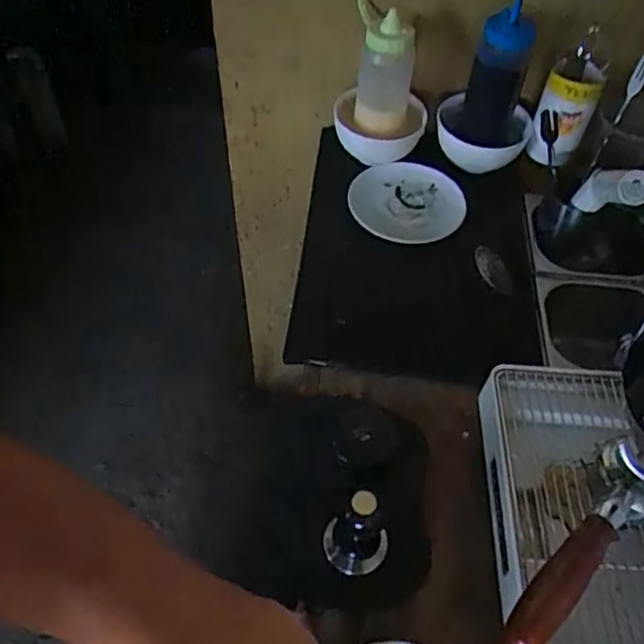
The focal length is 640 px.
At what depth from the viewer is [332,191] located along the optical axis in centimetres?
90.5

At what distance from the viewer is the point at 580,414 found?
621 mm

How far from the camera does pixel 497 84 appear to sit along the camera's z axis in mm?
886

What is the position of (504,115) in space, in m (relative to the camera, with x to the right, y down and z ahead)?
(0.264, -0.298, 0.919)

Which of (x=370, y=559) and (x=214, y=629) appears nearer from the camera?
(x=214, y=629)

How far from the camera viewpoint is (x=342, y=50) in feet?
3.289

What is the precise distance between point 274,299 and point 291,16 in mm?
579

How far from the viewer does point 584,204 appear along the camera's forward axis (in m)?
0.799

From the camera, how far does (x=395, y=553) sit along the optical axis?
1.963 ft

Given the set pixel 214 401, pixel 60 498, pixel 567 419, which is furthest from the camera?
pixel 214 401

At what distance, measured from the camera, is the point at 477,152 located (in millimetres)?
921

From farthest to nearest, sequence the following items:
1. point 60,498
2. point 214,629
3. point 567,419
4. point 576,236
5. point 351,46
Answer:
point 351,46
point 576,236
point 567,419
point 60,498
point 214,629

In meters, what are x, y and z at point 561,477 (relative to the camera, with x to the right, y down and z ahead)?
(0.220, 0.143, 0.583)

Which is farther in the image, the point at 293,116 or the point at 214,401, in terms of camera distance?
the point at 214,401

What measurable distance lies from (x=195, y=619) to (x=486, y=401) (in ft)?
1.443

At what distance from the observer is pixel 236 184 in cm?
114.5

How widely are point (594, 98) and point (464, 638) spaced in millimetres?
684

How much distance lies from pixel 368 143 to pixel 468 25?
0.234 meters

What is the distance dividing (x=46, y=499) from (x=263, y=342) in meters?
1.160

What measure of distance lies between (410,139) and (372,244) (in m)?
0.195

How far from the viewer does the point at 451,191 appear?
883 mm

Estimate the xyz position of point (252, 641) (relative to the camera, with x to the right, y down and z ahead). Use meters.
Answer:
(-0.024, 0.112, 0.223)

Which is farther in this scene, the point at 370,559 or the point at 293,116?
the point at 293,116
